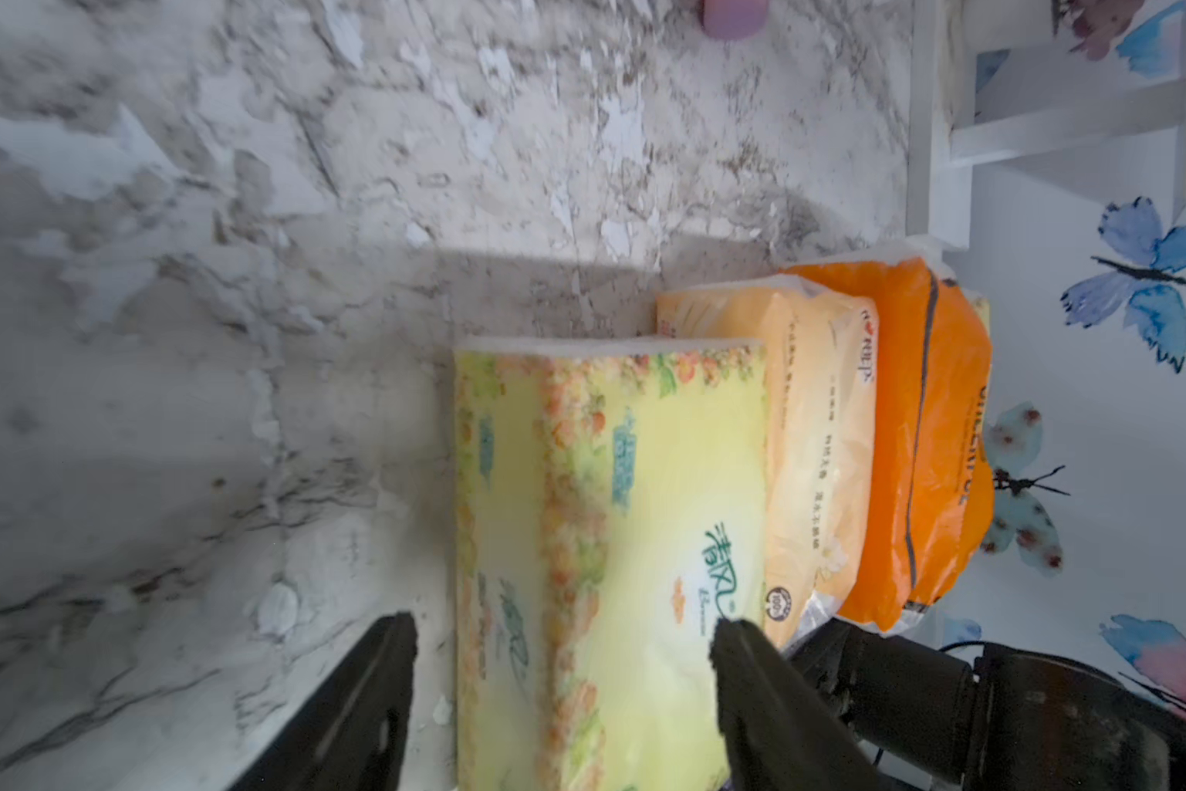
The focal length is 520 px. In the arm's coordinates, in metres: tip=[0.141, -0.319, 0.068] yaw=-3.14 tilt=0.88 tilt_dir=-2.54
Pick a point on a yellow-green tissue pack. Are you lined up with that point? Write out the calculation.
Yellow-green tissue pack: pixel (616, 559)
Where the gripper would land if lowered straight down: (405, 550)
Error right in the picture ≈ 0.024 m
Error up in the picture ≈ 0.005 m
Picture right, in the arm's axes = (cos(yaw), sin(yaw)) = (cos(-3.14), sin(-3.14)) = (-1.000, -0.002)
Picture up, in the arm's axes = (-sin(yaw), cos(yaw)) = (0.002, -1.000)
Move = error right × picture right + error up × picture up = 0.024 × (-1.000, -0.002) + 0.005 × (0.002, -1.000) = (-0.024, -0.005) m
New position = tip + move = (0.141, -0.319) + (-0.024, -0.005) = (0.117, -0.324) m
Distance to move = √((-0.024)² + (-0.005)²) = 0.025 m
Lined up (within 0.02 m)? 0.025 ≥ 0.02, so no
